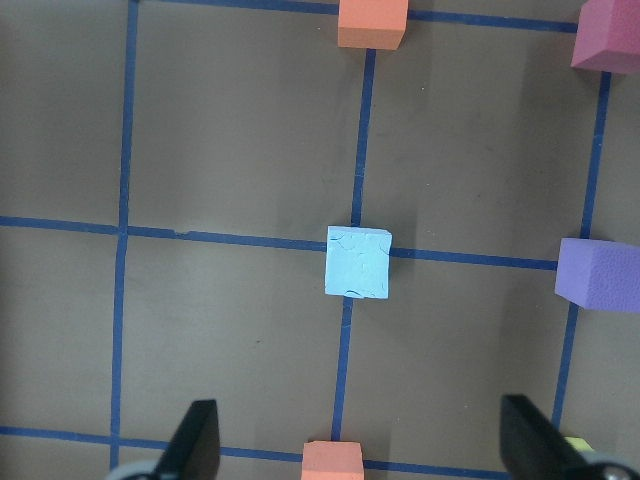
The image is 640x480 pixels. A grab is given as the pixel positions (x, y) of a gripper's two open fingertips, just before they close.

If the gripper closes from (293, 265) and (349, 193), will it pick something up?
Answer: No

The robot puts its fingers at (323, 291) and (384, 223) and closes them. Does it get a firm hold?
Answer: Yes

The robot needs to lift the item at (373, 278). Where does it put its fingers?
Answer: [[315, 257], [396, 263]]

